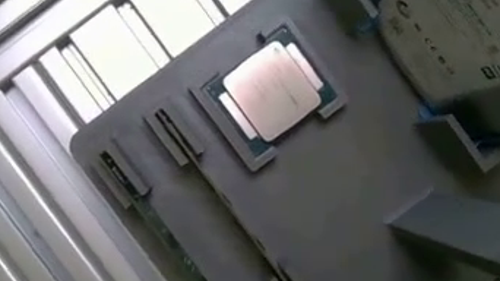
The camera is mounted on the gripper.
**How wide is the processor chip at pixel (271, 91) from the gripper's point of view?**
4.9 centimetres

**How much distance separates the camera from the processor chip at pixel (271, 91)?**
30.2 centimetres

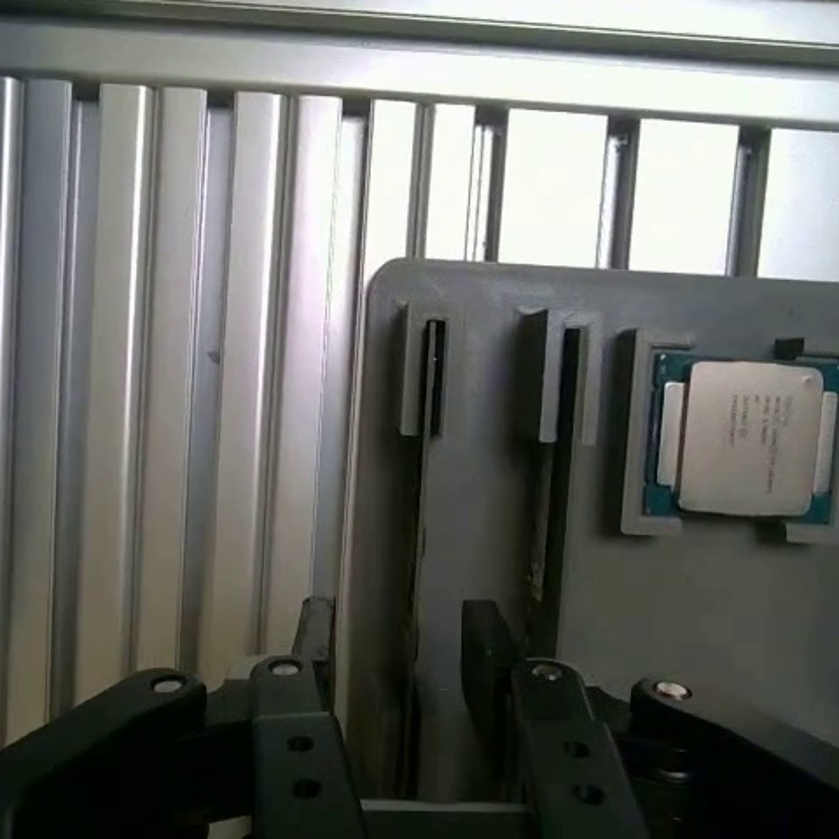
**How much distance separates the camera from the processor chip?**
18.7 centimetres

